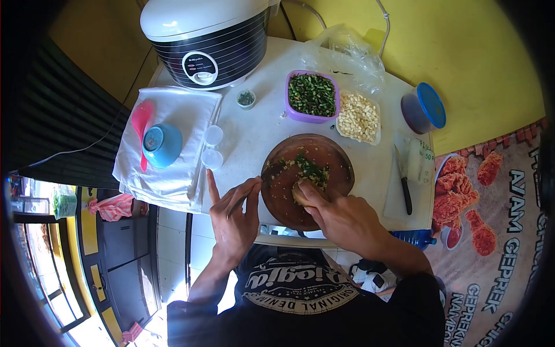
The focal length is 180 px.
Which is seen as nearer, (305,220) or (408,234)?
(305,220)

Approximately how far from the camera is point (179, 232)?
1139 millimetres

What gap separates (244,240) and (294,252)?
0.246m

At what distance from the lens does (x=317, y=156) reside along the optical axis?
0.367 meters

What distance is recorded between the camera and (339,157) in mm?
367

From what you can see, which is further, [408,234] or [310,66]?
[408,234]

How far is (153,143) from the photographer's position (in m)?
0.292

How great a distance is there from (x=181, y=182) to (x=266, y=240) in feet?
0.731

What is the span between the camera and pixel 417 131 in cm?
43.7

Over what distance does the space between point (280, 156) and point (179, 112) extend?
263mm

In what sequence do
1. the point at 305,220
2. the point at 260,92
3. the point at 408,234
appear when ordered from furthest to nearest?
the point at 408,234 → the point at 260,92 → the point at 305,220

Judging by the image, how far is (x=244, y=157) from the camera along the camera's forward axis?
367mm

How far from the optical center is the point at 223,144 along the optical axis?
0.362 meters

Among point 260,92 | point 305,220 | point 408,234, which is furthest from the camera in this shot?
point 408,234

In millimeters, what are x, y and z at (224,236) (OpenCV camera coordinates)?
(-81, 94, 234)

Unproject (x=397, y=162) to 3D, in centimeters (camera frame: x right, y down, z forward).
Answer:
(31.2, -2.2, 40.3)

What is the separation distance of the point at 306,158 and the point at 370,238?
0.202 meters

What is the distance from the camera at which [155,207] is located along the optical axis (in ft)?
3.495

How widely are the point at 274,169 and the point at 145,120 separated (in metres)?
0.334

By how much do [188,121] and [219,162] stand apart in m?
0.125

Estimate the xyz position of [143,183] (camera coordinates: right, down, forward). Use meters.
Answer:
(-0.317, 0.029, 0.316)

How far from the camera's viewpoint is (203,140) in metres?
0.352
